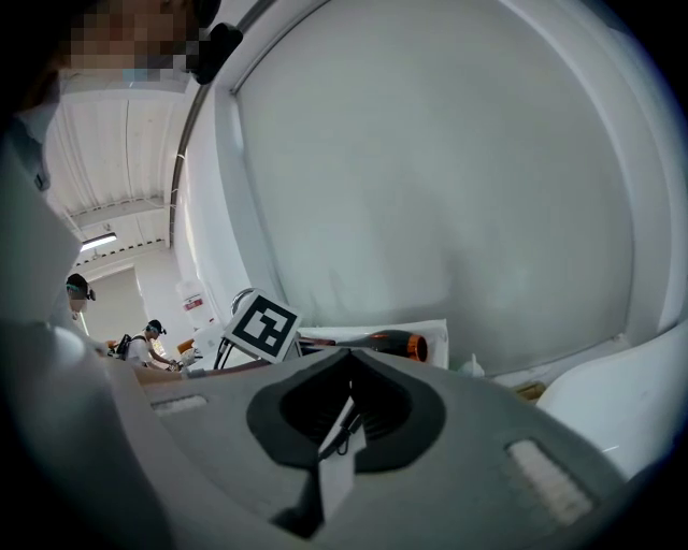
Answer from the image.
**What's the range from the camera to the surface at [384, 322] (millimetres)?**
~596 millimetres

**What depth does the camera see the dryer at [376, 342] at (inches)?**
~12.6 inches

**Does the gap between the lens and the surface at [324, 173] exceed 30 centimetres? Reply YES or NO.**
YES

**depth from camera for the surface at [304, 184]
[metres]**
~0.632 metres

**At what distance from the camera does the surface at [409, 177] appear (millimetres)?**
~434 millimetres

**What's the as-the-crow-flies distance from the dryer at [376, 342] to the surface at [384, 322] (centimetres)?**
~29.2 centimetres

